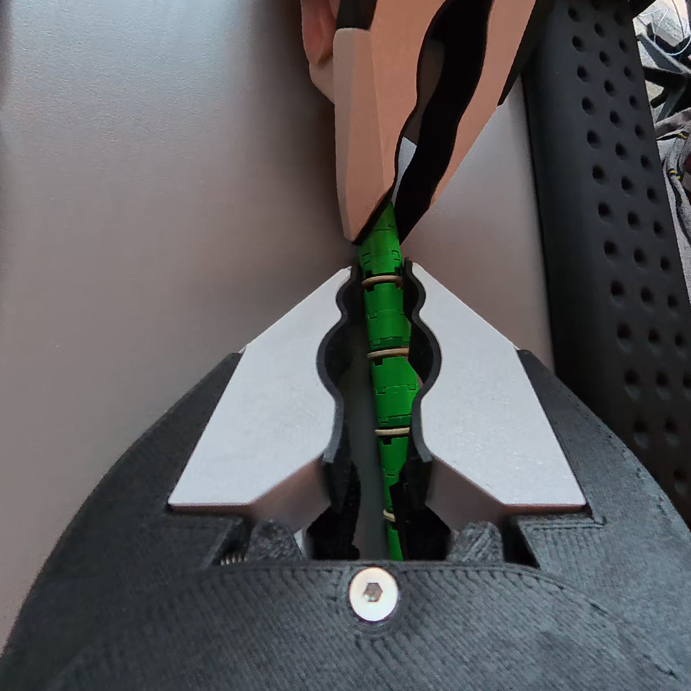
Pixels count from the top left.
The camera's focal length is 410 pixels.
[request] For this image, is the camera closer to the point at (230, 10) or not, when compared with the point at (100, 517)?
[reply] no
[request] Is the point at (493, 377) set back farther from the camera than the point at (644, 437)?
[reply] no
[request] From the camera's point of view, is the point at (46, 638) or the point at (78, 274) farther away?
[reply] the point at (78, 274)
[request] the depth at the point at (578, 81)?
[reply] about 20.0 centimeters
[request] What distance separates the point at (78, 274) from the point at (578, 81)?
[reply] about 25.2 centimeters
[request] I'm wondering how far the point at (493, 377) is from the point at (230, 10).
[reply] about 16.8 centimeters
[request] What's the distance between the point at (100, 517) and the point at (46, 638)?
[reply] about 1.5 centimeters
